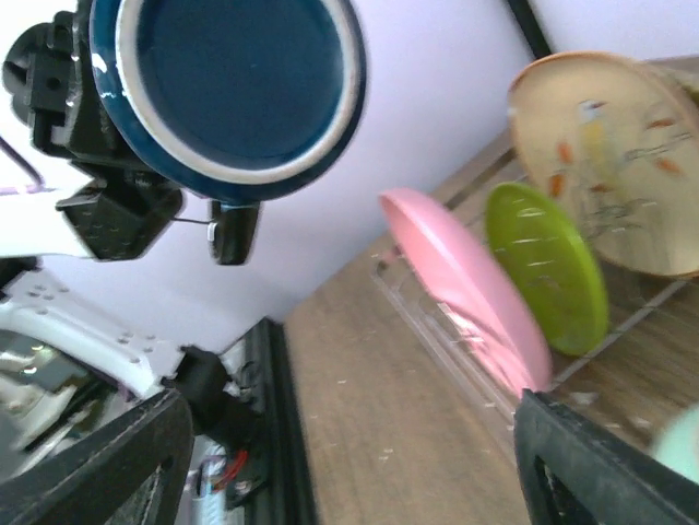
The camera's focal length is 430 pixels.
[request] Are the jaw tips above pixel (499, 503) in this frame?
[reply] yes
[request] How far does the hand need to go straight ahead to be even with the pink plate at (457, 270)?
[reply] 155 millimetres
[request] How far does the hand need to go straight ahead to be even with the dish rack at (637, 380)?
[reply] 180 millimetres
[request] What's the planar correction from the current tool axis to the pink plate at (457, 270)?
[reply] right: 61 millimetres / down: 39 millimetres
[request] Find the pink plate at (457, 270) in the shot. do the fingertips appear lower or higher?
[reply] lower
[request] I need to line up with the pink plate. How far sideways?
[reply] right: 61 millimetres
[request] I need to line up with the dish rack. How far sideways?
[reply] right: 213 millimetres
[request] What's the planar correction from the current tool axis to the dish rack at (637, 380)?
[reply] right: 213 millimetres / down: 142 millimetres
